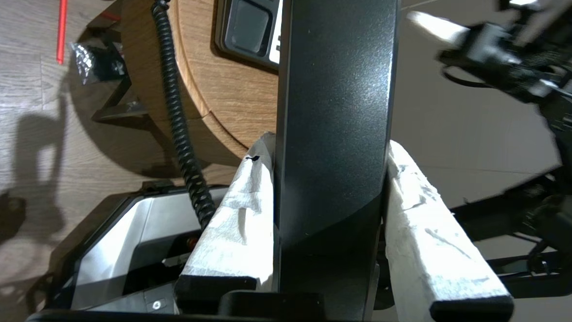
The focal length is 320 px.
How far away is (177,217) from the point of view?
69.6cm

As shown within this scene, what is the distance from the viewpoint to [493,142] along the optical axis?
0.83 metres

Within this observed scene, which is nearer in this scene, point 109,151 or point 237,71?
point 237,71

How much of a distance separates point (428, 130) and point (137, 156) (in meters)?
0.88

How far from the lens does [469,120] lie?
879 mm

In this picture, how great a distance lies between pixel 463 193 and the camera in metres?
0.90

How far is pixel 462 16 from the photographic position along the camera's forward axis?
0.89m

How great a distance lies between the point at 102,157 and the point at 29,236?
24.0cm

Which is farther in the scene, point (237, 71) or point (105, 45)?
point (105, 45)

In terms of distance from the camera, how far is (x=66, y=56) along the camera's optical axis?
0.78 m

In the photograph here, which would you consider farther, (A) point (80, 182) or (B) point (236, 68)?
(A) point (80, 182)

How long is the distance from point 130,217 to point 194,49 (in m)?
0.40

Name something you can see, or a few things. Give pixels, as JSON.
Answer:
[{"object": "handset", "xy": [334, 125]}]

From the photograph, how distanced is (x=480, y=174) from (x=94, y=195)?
3.462 ft

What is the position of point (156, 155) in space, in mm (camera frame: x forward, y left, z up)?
(950, 380, 17)

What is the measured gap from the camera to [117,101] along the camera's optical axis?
2.673 ft

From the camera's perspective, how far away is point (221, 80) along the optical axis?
400 millimetres

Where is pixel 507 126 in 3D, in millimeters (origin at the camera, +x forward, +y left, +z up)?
(808, -592, 92)
